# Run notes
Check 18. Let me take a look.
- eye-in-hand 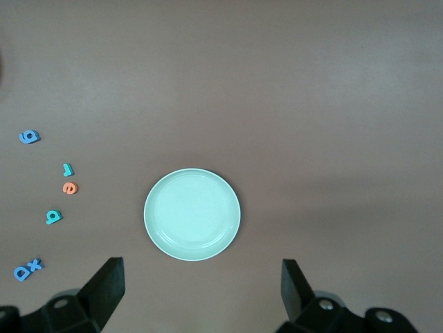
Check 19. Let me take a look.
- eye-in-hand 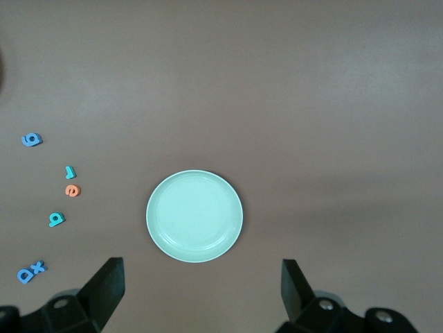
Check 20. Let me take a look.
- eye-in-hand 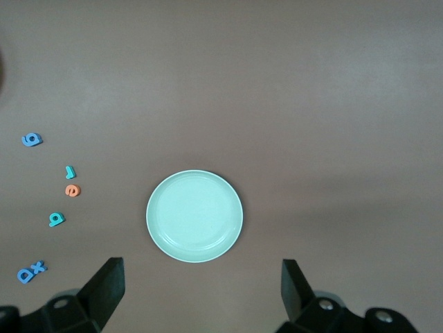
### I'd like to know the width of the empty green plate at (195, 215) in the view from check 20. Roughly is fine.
roughly 20 cm

